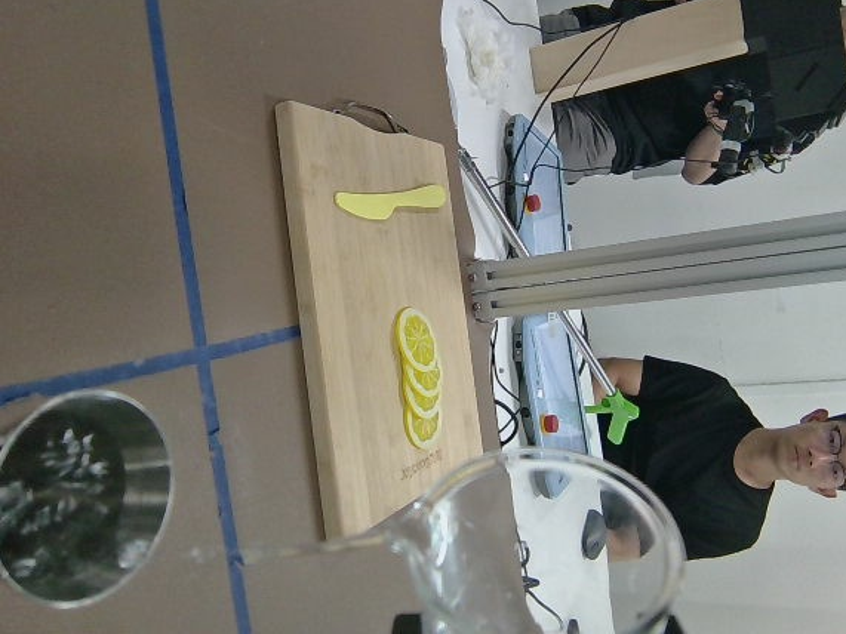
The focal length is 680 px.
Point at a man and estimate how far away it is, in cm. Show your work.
Location: (697, 445)
Endpoints: (708, 556), (750, 410)
Apparent size = √((750 - 708)² + (556 - 410)²) = 152 px
True size ≈ 37.2 cm
Depth = focal length · true size / apparent size = 680 · 37.2 / 152 = 166.4 cm
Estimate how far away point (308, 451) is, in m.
0.50
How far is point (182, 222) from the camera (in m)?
0.43
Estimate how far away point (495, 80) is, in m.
1.13
